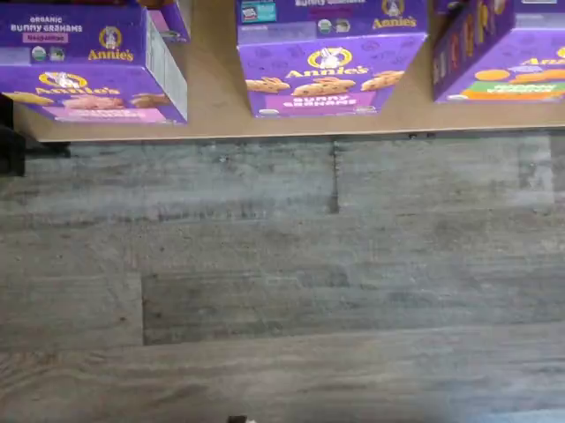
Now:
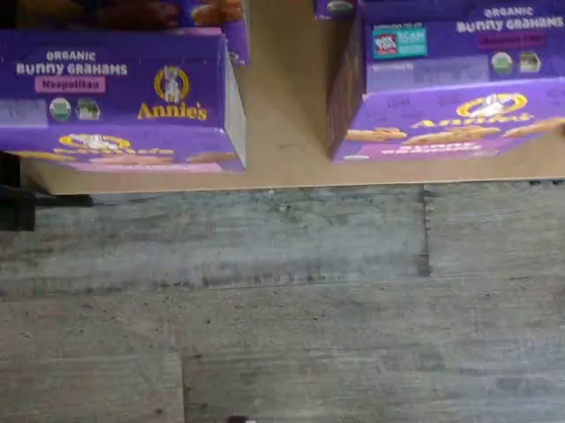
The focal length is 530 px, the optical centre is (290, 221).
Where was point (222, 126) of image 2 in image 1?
[143, 65]
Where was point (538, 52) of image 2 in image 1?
[349, 19]
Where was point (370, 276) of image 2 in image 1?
[291, 213]
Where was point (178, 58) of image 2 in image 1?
[115, 21]
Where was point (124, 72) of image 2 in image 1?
[80, 30]
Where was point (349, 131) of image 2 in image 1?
[246, 81]
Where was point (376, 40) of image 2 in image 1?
[243, 11]
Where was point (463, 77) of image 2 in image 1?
[300, 35]
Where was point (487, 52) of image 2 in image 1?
[315, 19]
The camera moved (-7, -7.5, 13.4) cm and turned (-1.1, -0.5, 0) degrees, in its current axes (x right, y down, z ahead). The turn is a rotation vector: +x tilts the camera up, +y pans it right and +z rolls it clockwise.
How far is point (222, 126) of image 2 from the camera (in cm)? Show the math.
Match in image 1: (143, 65)
Lens distortion: small
Without the rotation = (143, 65) rotated by (1.1, 0.5, 0) degrees = (147, 54)
Parallax in x = 147 − 222 = -75 px
Pixels from centre = 147 − 290 = -143 px
Depth = (focal length × move right − pixels from centre × move ahead) / parallax = (530 × (-7) − (-143) × 13.4) / (-75) = (-3710 − (-1916.2)) / (-75) = -1793.8 / (-75) = 23.9 cm
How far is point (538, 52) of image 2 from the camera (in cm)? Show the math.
Match in image 1: (349, 19)
Lens distortion: small
Without the rotation = (349, 19) rotated by (1.1, 0.5, 0) degrees = (354, 7)
Parallax in x = 354 − 538 = -184 px
Pixels from centre = 354 − 290 = 64 px
Depth = (focal length × move right − pixels from centre × move ahead) / parallax = (530 × (-7) − 64 × 13.4) / (-184) = (-3710 − 857.6) / (-184) = -4567.6 / (-184) = 24.8 cm
